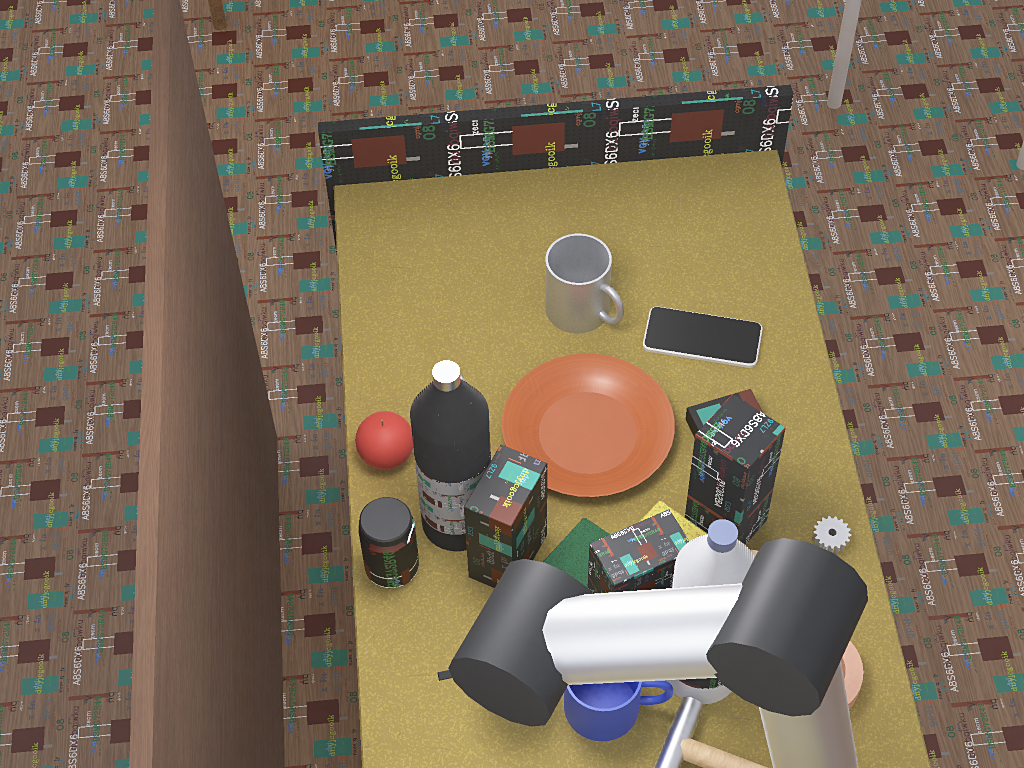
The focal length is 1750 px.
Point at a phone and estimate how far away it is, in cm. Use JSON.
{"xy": [702, 337], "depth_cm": 228.9}
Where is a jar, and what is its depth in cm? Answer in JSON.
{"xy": [388, 542], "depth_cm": 200.2}
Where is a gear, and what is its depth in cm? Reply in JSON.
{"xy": [831, 535], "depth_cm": 212.2}
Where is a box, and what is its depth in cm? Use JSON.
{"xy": [734, 468], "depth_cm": 196.0}
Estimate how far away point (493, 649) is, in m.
1.45
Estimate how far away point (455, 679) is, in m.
1.51
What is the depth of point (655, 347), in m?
2.28
